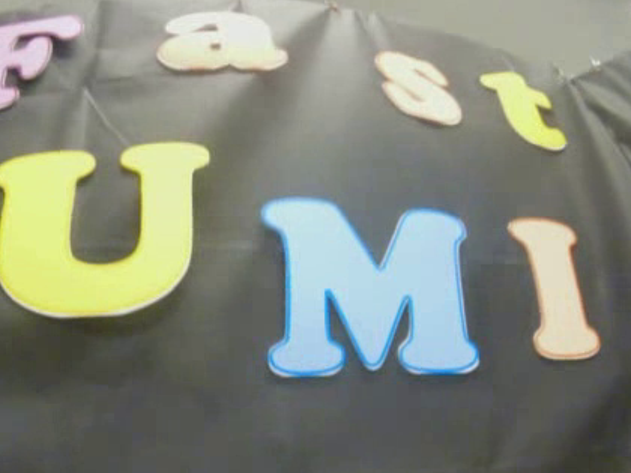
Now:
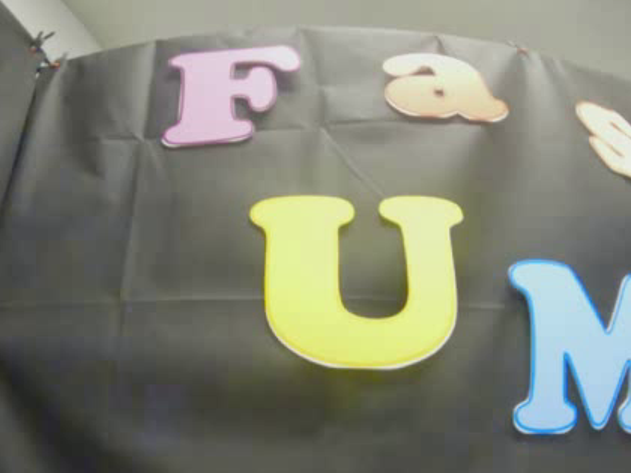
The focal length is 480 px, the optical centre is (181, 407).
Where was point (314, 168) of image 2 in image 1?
[68, 127]
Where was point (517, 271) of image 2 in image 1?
[271, 210]
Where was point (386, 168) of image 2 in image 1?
[142, 121]
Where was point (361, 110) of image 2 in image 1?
[129, 68]
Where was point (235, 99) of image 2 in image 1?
[8, 69]
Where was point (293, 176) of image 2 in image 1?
[47, 136]
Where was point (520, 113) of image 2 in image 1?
[306, 62]
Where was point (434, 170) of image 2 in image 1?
[193, 119]
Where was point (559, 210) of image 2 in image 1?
[333, 152]
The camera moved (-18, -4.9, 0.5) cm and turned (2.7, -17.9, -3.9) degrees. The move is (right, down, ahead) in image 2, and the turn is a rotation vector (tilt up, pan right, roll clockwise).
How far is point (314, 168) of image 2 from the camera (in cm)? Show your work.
Same point in image 1: (68, 127)
Lens distortion: too large to triangulate
Estimated depth ≈ 75.2 cm
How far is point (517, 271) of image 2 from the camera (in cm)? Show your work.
Same point in image 1: (271, 210)
Lens distortion: too large to triangulate
Estimated depth ≈ 62.4 cm
